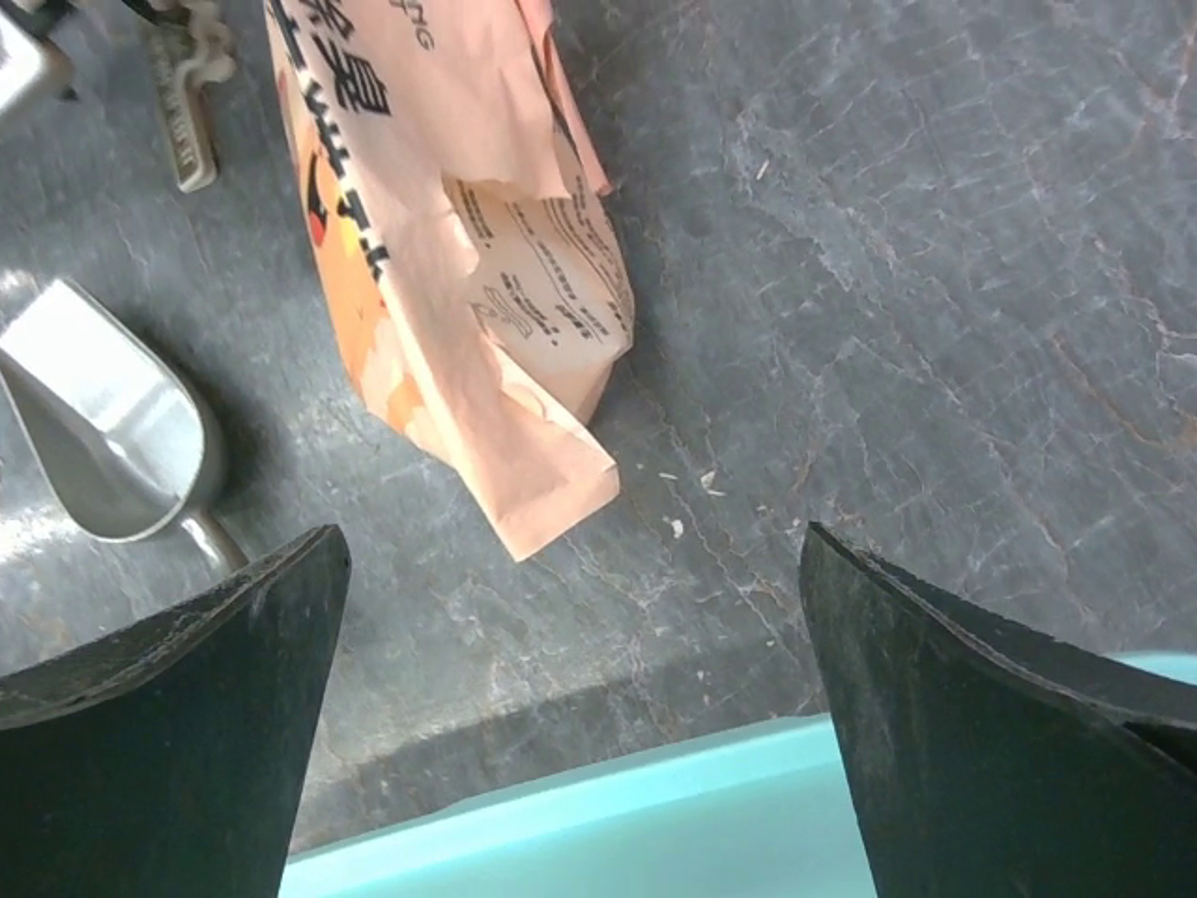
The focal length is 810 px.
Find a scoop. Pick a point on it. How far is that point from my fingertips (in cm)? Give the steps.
Where the fingertips would meet: at (571, 546), depth ≈ 14.9 cm
Scoop: at (120, 425), depth ≈ 40.3 cm
Forward = object depth − fingertip depth = 40.3 − 14.9 = 25.4 cm
Right of the fingertips ≈ -23.0 cm
Down from the fingertips ≈ -3.0 cm
Distance = √(forward² + right² + down²) = √(25.4² + (-23.0)² + (-3.0)²) = 34.4 cm
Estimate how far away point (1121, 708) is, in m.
0.068
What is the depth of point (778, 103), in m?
0.371
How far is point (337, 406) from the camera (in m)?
0.391
